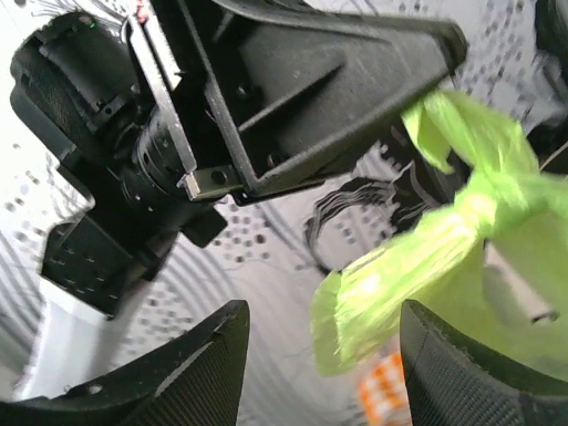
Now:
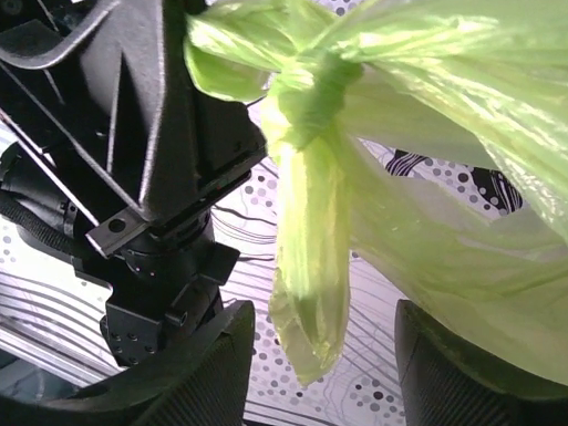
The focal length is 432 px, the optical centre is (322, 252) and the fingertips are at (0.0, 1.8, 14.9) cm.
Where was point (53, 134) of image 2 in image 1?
[194, 64]
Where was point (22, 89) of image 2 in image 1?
[179, 5]
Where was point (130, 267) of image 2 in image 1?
[125, 190]
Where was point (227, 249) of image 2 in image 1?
[219, 218]
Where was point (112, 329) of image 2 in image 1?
[70, 240]
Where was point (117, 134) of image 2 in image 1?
[275, 110]
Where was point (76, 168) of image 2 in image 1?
[190, 101]
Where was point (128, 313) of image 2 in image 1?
[105, 235]
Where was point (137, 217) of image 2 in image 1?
[239, 179]
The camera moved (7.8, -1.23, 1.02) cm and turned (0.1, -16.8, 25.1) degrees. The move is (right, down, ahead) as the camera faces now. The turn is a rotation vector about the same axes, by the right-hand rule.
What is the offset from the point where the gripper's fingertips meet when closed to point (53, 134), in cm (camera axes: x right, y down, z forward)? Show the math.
Match in image 1: (194, 64)
Lens distortion: small
Without the rotation = (194, 64) rotated by (-0.1, 16.8, -25.1) degrees = (258, 118)
Disparity in x = 258 - 53 = 205 px
Pixels from centre = 258 - 322 = -64 px
Depth = (focal length * move right - pixels from centre * move ahead) / disparity = (432 * 7.8 - (-64) * 1.02) / 205 = (3369.6 - (-65.28)) / 205 = 3434.88 / 205 = 16.8 cm
Right of the camera ~ -10.6 cm
Down from the camera ~ -4.7 cm
From the fingertips = (right, down, depth) - fingertips = (-10.6, -4.7, 16.8) - (0.0, 1.8, 14.9) = (-10.6, -6.5, 1.9) cm
Between the fingers? no
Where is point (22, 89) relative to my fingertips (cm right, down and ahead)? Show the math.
Match in image 1: (179, 5)
Lens distortion: small
Without the rotation = (179, 5) rotated by (-0.1, 16.8, -25.1) degrees = (225, 77)
Disparity in x = 225 - 22 = 203 px
Pixels from centre = 225 - 322 = -97 px
Depth = (focal length * move right - pixels from centre * move ahead) / disparity = (432 * 7.8 - (-97) * 1.02) / 203 = (3369.6 - (-98.94)) / 203 = 3468.54 / 203 = 17.1 cm
Right of the camera ~ -12.1 cm
Down from the camera ~ -6.6 cm
From the fingertips = (right, down, depth) - fingertips = (-12.1, -6.6, 17.1) - (0.0, 1.8, 14.9) = (-12.1, -8.4, 2.2) cm
Between the fingers? no
